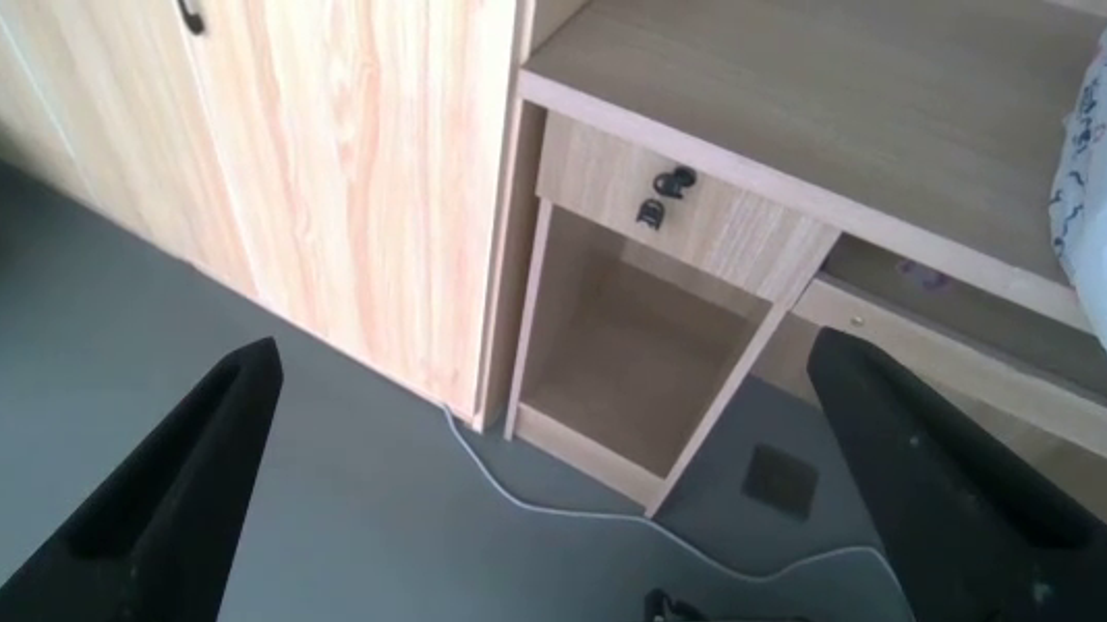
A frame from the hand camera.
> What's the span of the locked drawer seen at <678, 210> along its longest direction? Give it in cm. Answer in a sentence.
I'd say 27.4 centimeters.
